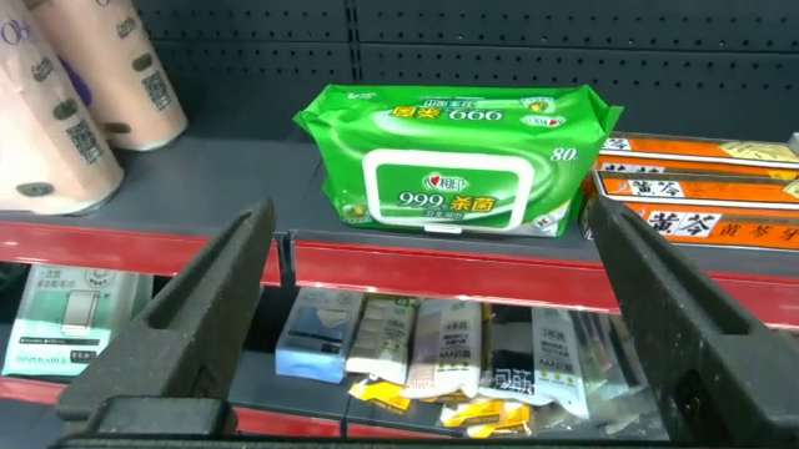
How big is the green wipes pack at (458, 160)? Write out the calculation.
True size ~ 19.2 cm
Edges: (323, 160), (593, 161)
Size in pixels = sqrt((593 - 323)**2 + (161 - 160)**2) = 270 px
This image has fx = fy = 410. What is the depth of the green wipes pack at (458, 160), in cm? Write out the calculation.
Distance from the camera = focal length * true size / size in pixels = 410 * 19.2 / 270 = 29.2 cm
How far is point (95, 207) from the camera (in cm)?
38.7
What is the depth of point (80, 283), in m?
0.721
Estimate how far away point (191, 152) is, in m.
0.450
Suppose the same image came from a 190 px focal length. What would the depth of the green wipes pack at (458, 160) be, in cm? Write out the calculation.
Distance from the camera = focal length * true size / size in pixels = 190 * 19.2 / 270 = 13.5 cm
